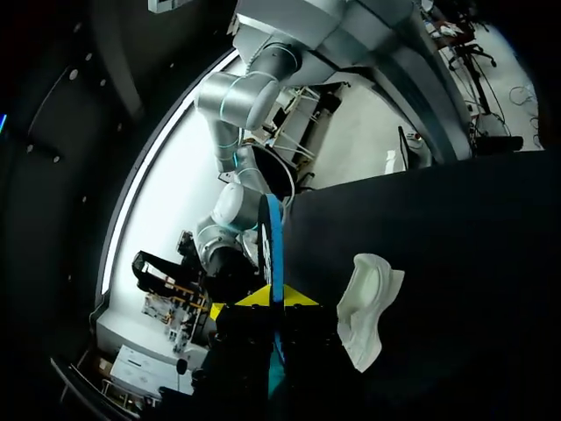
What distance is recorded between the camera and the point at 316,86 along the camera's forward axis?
3272mm

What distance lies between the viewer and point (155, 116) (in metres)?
2.27

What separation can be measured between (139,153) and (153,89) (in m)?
1.29

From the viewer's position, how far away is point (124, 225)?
2.44 metres

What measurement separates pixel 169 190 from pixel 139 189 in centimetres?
60.3

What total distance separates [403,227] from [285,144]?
322.3 cm

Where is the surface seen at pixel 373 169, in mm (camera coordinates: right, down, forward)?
(945, -451, 1638)

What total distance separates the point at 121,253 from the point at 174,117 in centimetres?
256.6

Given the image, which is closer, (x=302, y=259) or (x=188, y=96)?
(x=302, y=259)

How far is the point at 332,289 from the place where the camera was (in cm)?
48.5

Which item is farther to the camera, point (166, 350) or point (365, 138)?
point (166, 350)

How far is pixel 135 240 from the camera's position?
251.1 centimetres

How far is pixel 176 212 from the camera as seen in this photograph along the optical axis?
9.192 feet

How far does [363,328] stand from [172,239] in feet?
10.45

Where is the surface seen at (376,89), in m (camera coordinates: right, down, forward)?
(0.364, -0.470, 0.501)

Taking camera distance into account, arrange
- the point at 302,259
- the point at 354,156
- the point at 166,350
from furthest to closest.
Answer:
the point at 166,350 > the point at 354,156 > the point at 302,259

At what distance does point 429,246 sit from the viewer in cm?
28.5

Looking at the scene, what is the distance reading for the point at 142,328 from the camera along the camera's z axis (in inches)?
91.97

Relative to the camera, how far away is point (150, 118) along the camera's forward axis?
2238mm

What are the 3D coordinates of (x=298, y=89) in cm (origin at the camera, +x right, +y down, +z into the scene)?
(42.5, -274.7, 335.4)

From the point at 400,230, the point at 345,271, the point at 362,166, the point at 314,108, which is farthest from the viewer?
the point at 314,108

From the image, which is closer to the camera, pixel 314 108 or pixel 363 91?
pixel 363 91

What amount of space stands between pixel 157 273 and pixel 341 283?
9.070 feet
